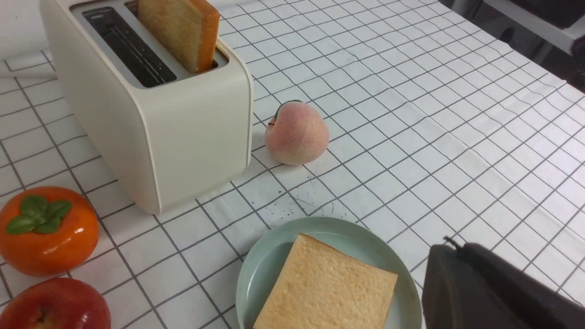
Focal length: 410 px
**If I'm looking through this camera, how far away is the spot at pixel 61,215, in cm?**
37.8 cm

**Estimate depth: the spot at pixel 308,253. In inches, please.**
16.3 in

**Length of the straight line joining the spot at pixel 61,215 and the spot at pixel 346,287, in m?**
0.271 m

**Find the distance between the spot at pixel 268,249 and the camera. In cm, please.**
44.8 cm

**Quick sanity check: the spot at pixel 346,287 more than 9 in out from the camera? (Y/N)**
Y

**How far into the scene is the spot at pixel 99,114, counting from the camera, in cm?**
40.5 cm

